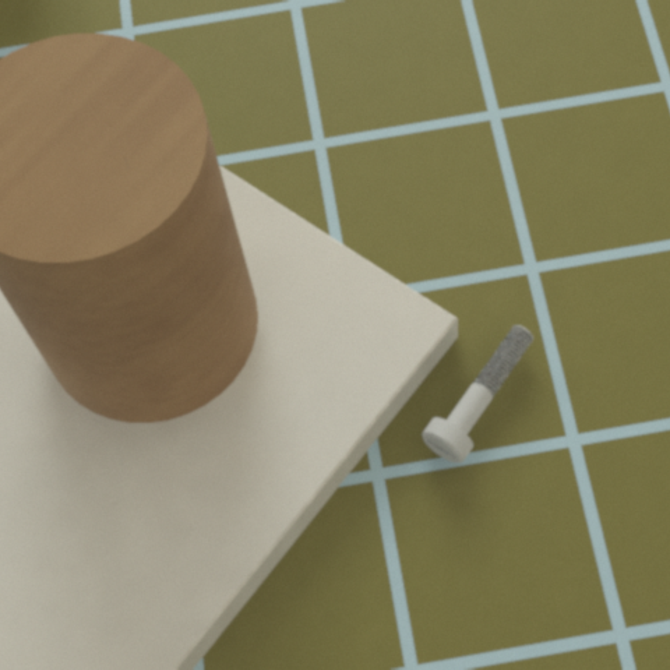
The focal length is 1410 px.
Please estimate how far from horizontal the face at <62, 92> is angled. 0°.
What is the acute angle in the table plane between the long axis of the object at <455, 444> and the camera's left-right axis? 55°.
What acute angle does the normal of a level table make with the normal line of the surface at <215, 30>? 0°.
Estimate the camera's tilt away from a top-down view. 26°.
